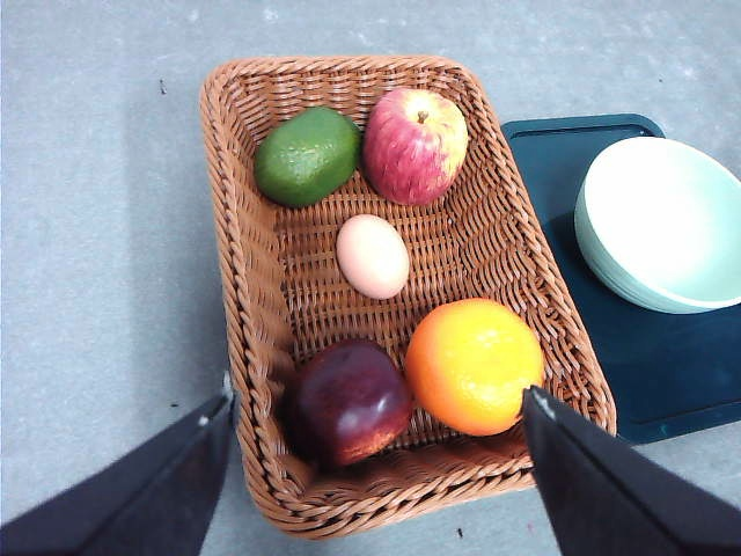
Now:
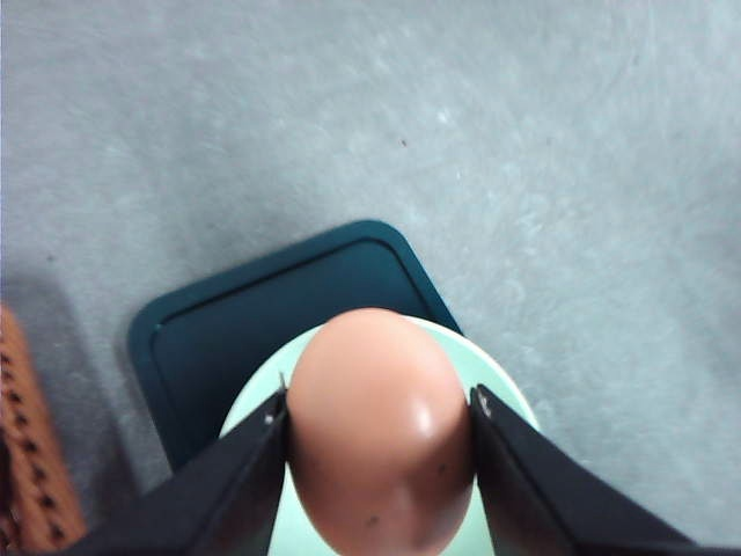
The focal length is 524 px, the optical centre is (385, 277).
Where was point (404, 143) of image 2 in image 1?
[661, 81]
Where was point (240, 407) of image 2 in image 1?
[599, 161]
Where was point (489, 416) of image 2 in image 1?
on the gripper
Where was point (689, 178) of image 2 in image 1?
out of view
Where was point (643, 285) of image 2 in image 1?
out of view
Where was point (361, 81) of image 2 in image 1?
[634, 37]
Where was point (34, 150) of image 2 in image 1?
[434, 25]
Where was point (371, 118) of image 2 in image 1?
[640, 60]
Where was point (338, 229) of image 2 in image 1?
[620, 115]
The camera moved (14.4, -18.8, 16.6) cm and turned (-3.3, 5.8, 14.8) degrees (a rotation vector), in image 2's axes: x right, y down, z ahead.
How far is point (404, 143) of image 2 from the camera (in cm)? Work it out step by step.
In image 1: (661, 81)
Lens distortion: small
With the camera's turn undone = (661, 81) rotated by (3.3, -5.8, -14.8) degrees = (542, -2)
Disparity in y = -2 - 143 = -145 px
Pixels from centre = -2 - 277 = -279 px
Depth = (focal length * move down - pixels from centre * move ahead) / disparity = (524 * (-18.8) - (-279) * 16.6) / (-145) = (-9851.2 - (-4631.4)) / (-145) = -5219.8 / (-145) = 36.0 cm
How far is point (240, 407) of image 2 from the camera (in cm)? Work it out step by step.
In image 1: (599, 161)
Lens distortion: small
With the camera's turn undone = (599, 161) rotated by (3.3, -5.8, -14.8) degrees = (504, 90)
Disparity in y = 90 - 407 = -317 px
Pixels from centre = 90 - 277 = -187 px
Depth = (focal length * move down - pixels from centre * move ahead) / disparity = (524 * (-18.8) - (-187) * 16.6) / (-317) = (-9851.2 - (-3104.2)) / (-317) = -6747 / (-317) = 21.3 cm
